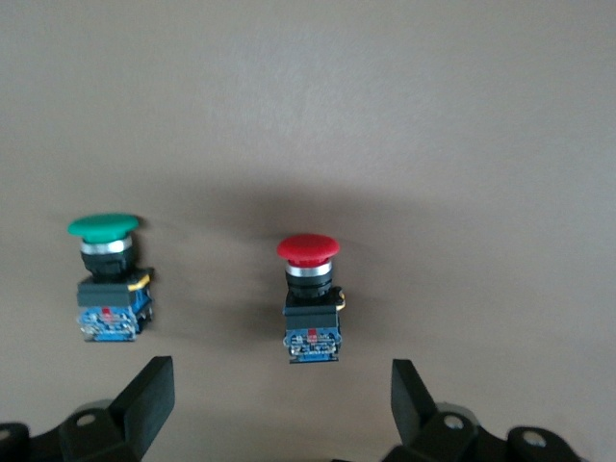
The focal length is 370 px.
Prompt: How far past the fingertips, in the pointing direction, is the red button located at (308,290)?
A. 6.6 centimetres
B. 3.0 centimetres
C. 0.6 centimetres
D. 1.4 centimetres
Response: A. 6.6 centimetres

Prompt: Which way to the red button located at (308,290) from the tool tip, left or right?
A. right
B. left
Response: A. right

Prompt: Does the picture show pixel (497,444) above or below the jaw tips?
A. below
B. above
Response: A. below

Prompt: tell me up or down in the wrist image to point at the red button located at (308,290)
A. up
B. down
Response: A. up

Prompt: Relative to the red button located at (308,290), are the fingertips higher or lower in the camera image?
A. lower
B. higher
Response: A. lower

